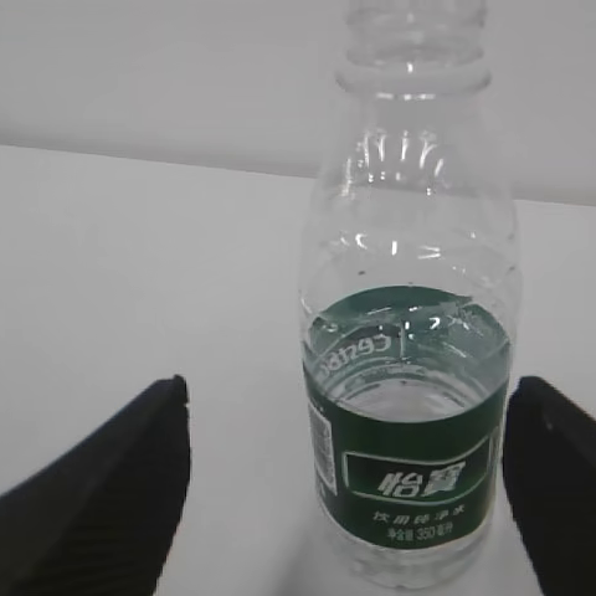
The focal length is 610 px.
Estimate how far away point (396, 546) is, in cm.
18.1
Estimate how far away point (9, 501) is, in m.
0.078
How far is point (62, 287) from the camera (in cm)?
35.4
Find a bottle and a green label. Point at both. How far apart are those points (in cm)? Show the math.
Bottle: pixel (410, 292), depth: about 15.9 cm
Green label: pixel (407, 484), depth: about 16.4 cm
Offset in the image plane: about 5.2 cm
Depth offset = 16.4 - 15.9 = 0.5 cm
Total distance = sqrt(offset in the image plane^2 + depth offset^2) = sqrt(5.2^2 + 0.5^2) = 5.2 cm
